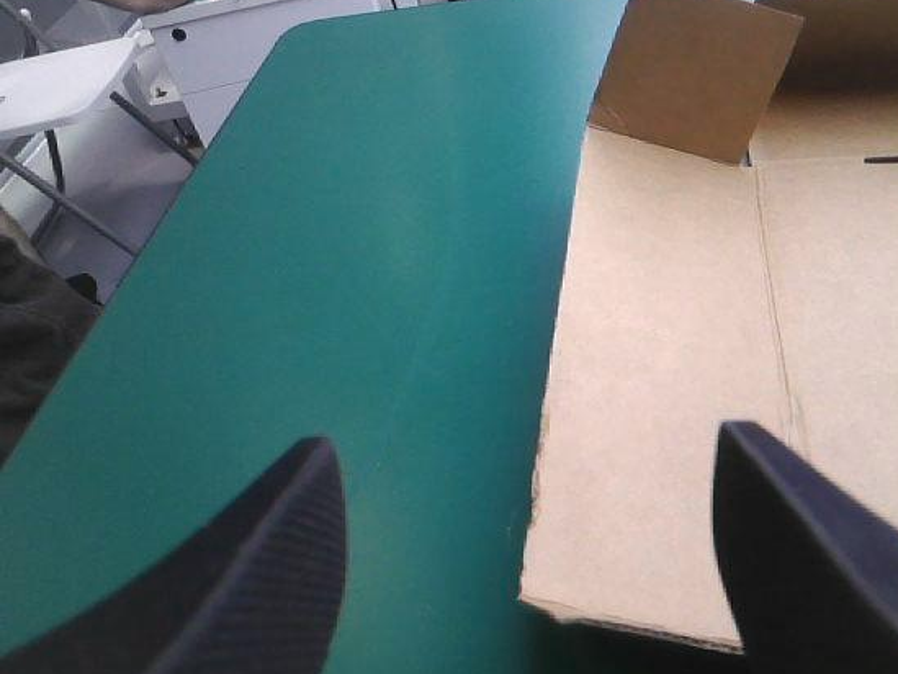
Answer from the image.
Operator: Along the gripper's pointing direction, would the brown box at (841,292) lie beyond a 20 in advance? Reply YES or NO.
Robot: NO
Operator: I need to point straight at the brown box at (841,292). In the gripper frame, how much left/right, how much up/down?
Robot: right: 15.4 cm, down: 7.1 cm
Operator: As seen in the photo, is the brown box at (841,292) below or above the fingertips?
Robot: above
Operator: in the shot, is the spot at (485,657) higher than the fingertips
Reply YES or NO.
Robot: NO
